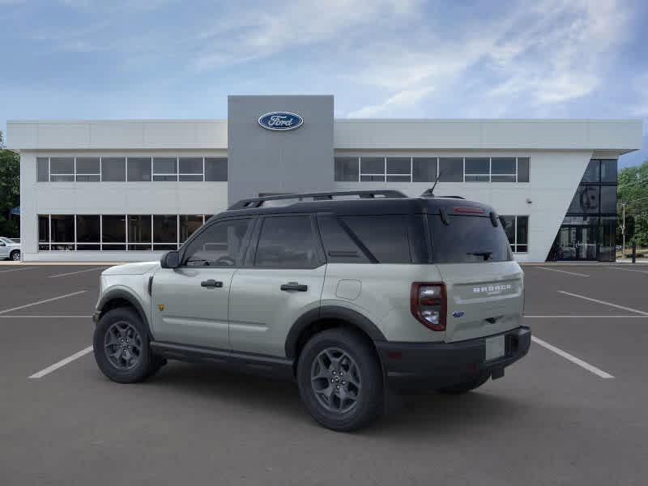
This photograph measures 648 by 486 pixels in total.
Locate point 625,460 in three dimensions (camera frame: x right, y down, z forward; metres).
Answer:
(1.98, 1.43, 3.62)

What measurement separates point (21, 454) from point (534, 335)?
6886mm

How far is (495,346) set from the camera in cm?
424

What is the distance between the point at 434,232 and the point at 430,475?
5.42ft

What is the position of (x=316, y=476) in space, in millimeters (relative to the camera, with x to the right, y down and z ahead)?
(-47, 1421, 3359)

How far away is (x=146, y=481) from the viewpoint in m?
3.29

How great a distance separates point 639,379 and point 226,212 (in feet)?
15.0

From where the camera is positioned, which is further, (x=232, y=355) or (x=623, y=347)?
(x=623, y=347)

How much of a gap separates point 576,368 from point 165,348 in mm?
4439

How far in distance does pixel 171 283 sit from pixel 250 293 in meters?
1.02

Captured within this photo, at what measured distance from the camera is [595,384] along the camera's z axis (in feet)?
18.2

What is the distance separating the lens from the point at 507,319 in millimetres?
4473

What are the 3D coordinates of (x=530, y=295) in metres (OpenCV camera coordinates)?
(5.18, 1.31, 13.83)

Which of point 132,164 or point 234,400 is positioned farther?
point 132,164

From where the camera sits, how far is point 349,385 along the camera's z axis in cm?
416

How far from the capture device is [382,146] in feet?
96.1

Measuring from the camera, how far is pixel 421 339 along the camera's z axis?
12.7ft

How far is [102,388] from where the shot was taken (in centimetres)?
535

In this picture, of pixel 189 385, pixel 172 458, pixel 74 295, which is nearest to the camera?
pixel 172 458

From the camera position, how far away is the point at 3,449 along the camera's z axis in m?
3.77

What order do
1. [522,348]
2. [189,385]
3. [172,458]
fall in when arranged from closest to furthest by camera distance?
[172,458], [522,348], [189,385]

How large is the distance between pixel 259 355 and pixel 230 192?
23474 mm
